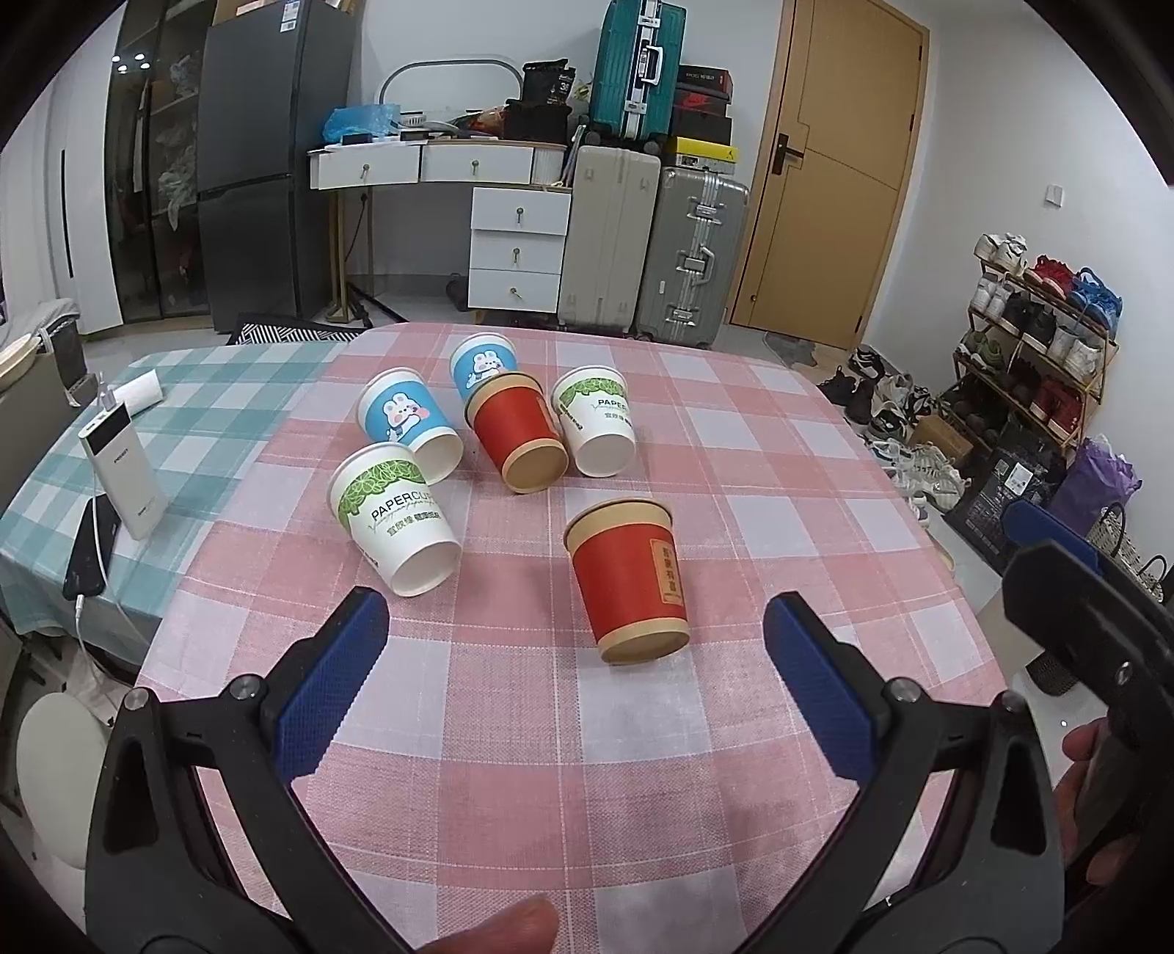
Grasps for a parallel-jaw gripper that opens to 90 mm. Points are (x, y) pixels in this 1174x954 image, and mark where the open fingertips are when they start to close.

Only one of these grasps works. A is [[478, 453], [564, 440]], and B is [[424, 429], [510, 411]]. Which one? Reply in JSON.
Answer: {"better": "A", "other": "finger_hits_object"}

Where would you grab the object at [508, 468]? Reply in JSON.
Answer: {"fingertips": [[473, 439], [558, 421]]}

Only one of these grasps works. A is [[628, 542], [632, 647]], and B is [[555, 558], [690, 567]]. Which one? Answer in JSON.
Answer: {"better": "B", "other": "too_narrow"}

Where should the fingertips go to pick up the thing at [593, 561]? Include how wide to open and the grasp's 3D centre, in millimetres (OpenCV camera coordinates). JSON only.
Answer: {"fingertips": [[564, 586], [689, 583]], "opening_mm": 78, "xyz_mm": [32, 72, 263]}

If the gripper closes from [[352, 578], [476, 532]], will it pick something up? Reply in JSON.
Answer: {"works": true}

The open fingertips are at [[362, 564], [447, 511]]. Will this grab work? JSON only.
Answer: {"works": true}

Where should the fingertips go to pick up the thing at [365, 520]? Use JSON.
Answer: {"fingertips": [[337, 543], [448, 501]]}

